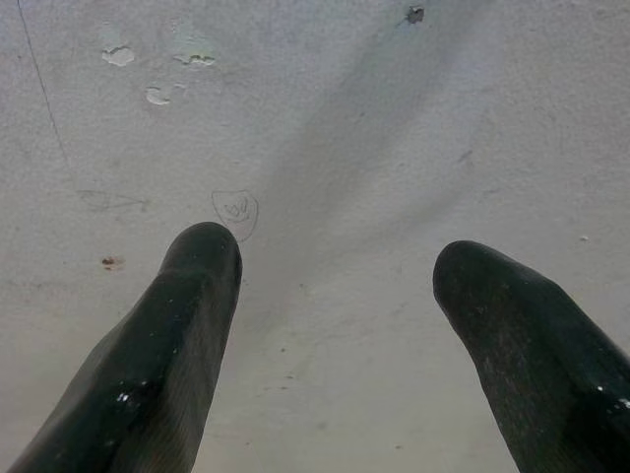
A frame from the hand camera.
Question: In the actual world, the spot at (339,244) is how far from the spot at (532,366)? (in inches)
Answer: approx 8.2 inches

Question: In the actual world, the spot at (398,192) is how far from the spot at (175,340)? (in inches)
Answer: approx 8.0 inches

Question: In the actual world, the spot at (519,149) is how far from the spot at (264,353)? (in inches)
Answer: approx 9.8 inches

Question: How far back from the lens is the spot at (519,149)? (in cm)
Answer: It's about 22.8 centimeters away.

